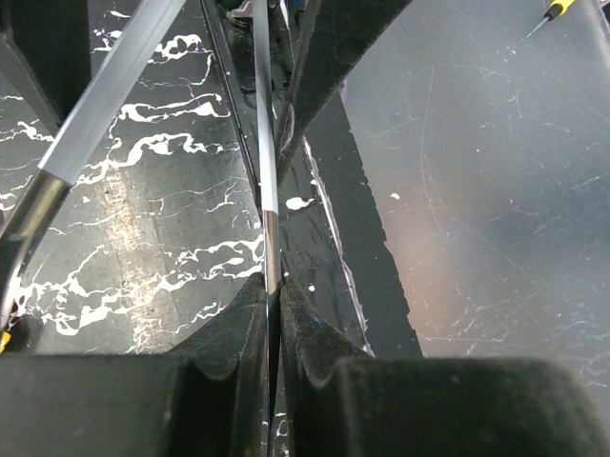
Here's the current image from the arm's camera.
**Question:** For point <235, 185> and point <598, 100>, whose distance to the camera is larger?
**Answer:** point <598, 100>

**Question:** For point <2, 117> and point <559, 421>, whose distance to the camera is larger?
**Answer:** point <2, 117>

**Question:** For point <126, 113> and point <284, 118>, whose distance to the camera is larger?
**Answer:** point <126, 113>

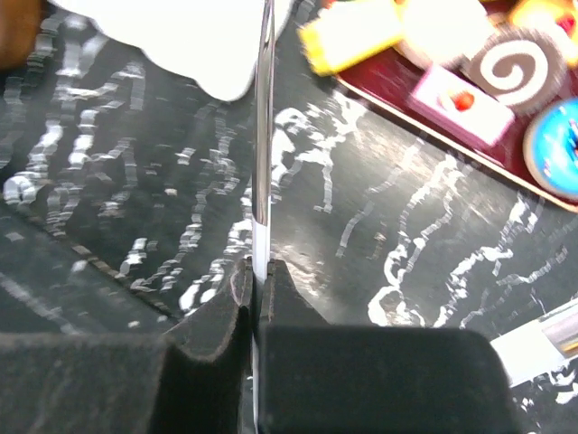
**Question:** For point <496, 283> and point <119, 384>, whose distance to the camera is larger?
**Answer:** point <496, 283>

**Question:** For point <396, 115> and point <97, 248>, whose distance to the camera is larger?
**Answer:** point <97, 248>

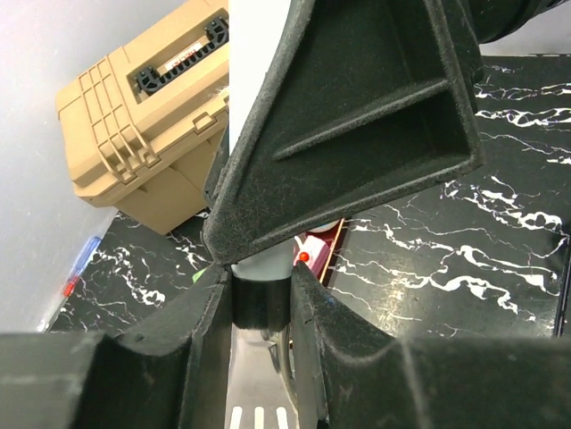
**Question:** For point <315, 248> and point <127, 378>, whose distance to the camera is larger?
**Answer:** point <315, 248>

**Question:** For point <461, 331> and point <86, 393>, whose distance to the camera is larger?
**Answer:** point <461, 331>

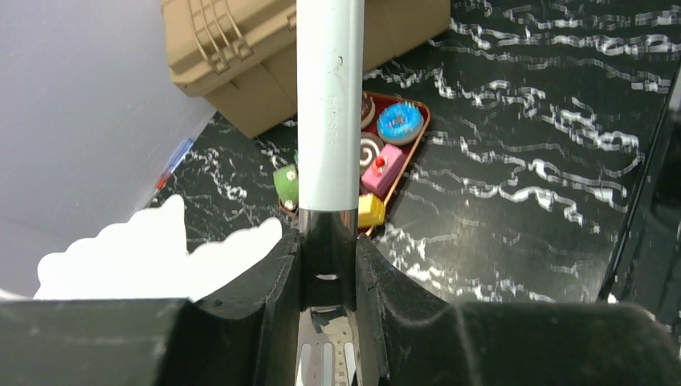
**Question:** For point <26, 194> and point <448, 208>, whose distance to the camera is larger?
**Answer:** point <26, 194>

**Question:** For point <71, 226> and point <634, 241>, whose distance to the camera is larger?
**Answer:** point <71, 226>

